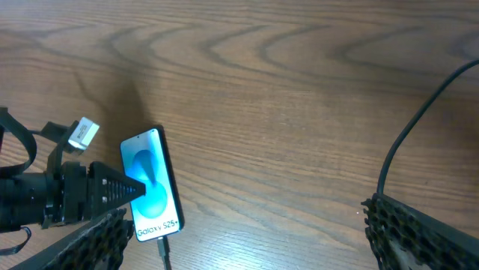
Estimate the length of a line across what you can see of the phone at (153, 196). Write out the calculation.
Real size ≈ 15.4 cm
Endpoints: (139, 134), (162, 236)
Size in the image = √((162 - 139)² + (236 - 134)²) = 105 px
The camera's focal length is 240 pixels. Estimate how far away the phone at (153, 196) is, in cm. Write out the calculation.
Depth = focal length · real size / size in the image = 240 · 15.4 / 105 = 35.2 cm
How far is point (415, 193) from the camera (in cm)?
27.7
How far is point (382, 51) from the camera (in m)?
0.313
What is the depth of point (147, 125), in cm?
38.7
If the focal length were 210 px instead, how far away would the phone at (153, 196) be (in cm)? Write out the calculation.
Depth = focal length · real size / size in the image = 210 · 15.4 / 105 = 30.8 cm
